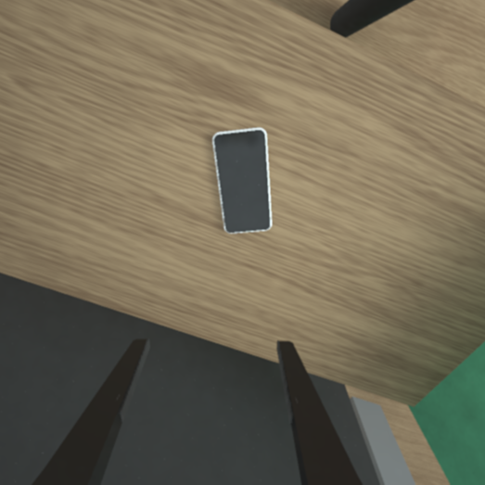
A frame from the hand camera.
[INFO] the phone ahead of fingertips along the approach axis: 0.298 metres.
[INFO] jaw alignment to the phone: Right by 0.023 metres, then up by 0.014 metres.
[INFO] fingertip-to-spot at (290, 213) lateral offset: Right by 0.097 metres.
